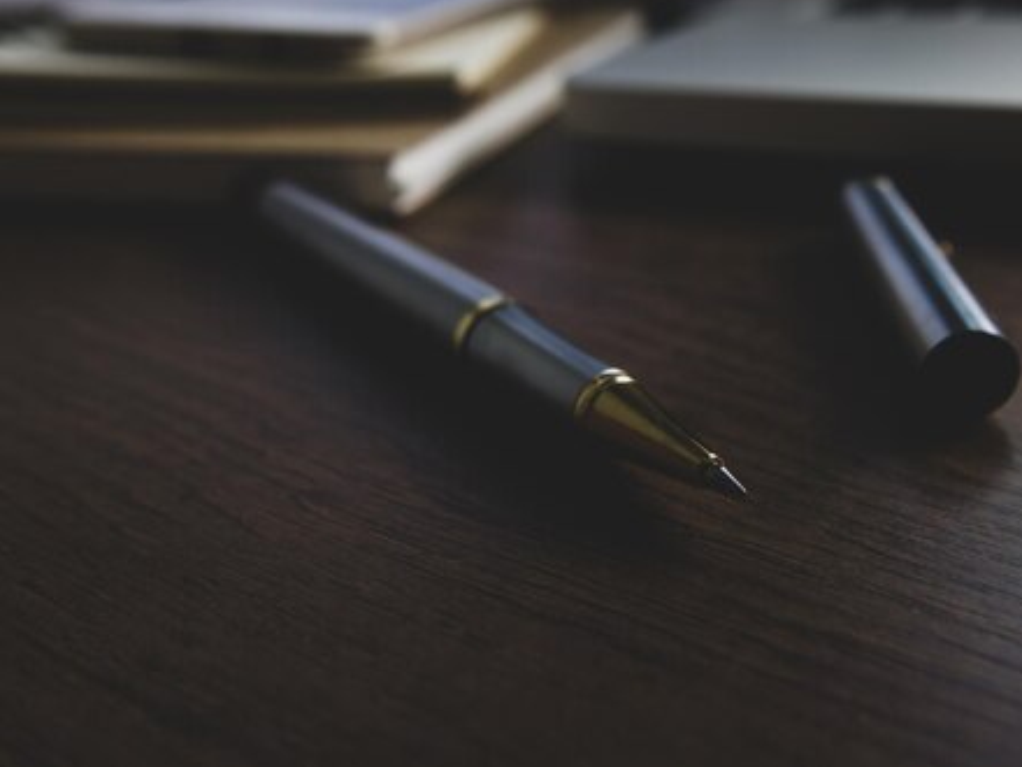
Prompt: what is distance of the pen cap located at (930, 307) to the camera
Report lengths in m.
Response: 0.229 meters

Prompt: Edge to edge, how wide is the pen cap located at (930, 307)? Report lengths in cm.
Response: 1.4 centimeters

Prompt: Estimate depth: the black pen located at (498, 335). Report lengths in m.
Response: 0.226 meters

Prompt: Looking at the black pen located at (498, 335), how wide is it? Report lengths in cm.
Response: 1.3 centimeters

